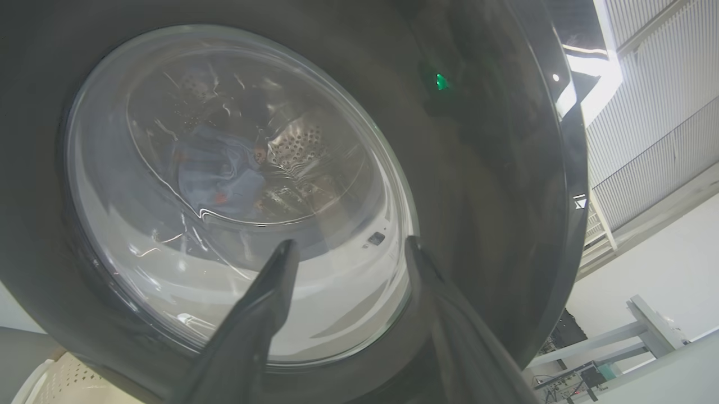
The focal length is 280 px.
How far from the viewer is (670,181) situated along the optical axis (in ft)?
2.46

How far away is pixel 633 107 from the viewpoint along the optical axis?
56.2 centimetres

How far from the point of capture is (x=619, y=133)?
607 millimetres

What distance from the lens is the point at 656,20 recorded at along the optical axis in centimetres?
44.0

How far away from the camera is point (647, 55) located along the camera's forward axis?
48.3cm

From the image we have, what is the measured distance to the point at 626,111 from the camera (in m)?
0.57

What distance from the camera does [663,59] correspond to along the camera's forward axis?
1.625 feet

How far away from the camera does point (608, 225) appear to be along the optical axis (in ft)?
2.82

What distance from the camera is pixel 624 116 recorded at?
22.65 inches
